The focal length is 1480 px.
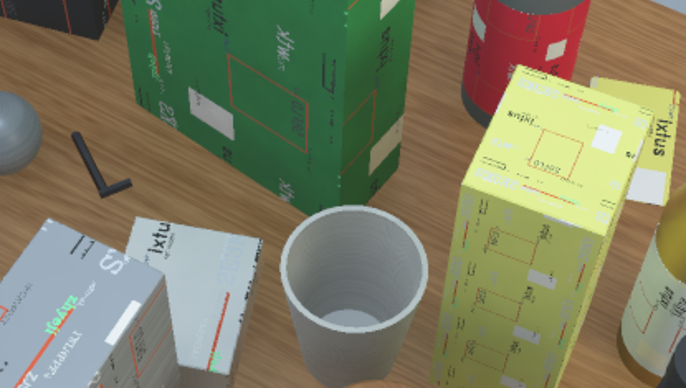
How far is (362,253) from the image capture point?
31.07 inches

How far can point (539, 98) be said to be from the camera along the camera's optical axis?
0.67 meters

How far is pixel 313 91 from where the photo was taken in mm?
762

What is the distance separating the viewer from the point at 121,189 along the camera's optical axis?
34.24 inches

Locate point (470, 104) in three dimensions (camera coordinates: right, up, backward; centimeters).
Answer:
(7.7, 5.4, -90.3)

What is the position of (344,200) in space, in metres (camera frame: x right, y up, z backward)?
(0.001, -0.004, -0.835)

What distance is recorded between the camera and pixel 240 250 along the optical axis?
2.689ft

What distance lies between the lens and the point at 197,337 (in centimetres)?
78.9

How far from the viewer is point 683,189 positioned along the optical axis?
0.72 metres

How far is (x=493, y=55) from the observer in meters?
0.85

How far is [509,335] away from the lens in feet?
2.40

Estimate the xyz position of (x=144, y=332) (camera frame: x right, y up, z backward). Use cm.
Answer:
(-8.9, -6.2, -65.7)
